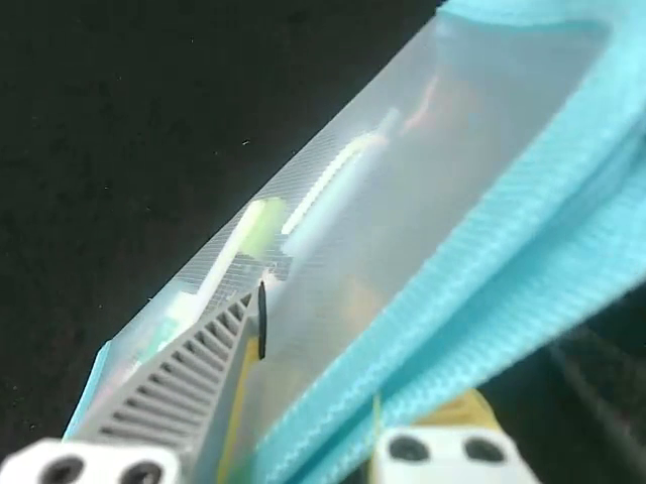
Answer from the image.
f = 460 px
(1) Give me the range from the camera to point (x=202, y=122).
A) 124.0 cm
B) 26.3 cm
C) 57.1 cm
D) 269.5 cm
Solution: B)
(2) Give me the range from the camera to point (x=142, y=402).
A) 14.2 cm
B) 23.2 cm
C) 8.7 cm
Solution: C)
(3) Give me the range from the camera to point (x=91, y=467).
A) 11.6 cm
B) 6.8 cm
C) 4.0 cm
Solution: B)
